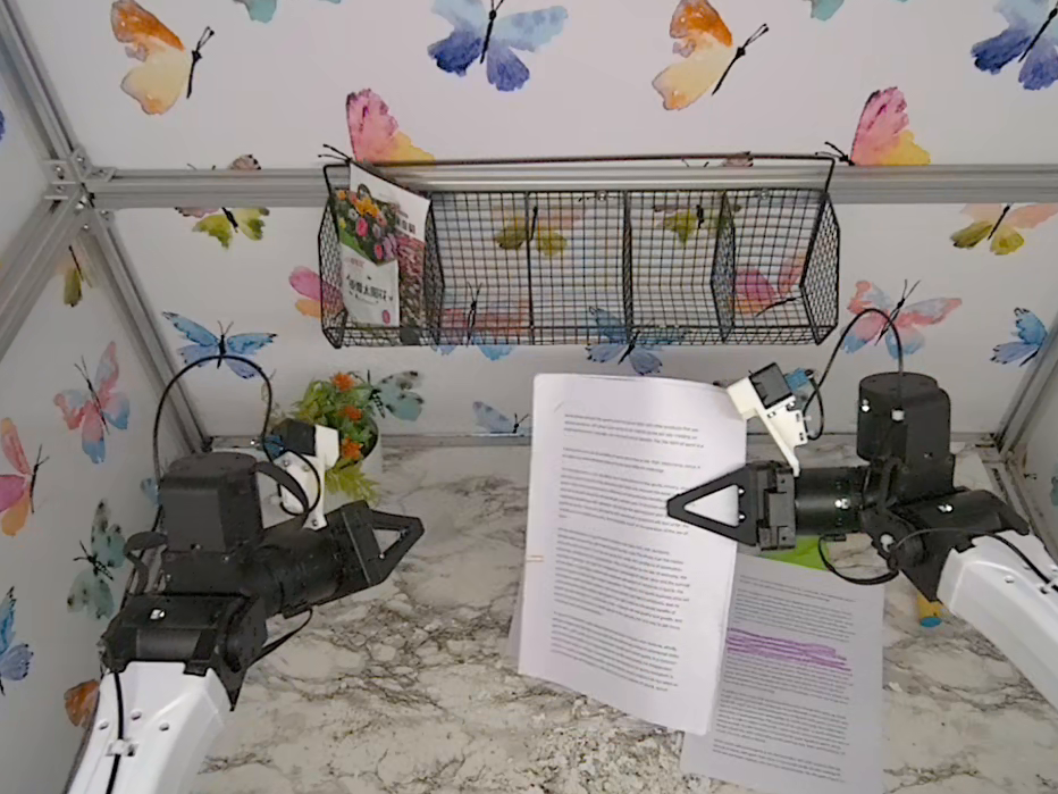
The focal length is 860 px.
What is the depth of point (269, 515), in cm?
115.7
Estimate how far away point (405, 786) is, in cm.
91.0
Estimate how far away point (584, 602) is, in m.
0.80
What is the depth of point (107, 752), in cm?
47.2
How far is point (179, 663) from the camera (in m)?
0.51
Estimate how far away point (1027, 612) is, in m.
0.54
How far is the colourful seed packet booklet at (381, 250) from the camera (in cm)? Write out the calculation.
Endpoints: (381, 175), (381, 326)
Actual size ≈ 15.5 cm
Size in pixels = 326 - 175 = 151 px
Distance from the camera = focal length * actual size / size in pixels = 860 * 15.5 / 151 = 88.3 cm
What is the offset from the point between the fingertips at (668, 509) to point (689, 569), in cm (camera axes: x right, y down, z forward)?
1.9, 5.1, 0.2
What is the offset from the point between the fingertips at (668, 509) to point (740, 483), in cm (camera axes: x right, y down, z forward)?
5.6, -2.1, -3.1
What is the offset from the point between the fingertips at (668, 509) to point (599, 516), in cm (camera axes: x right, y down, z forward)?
-5.6, 0.5, 5.2
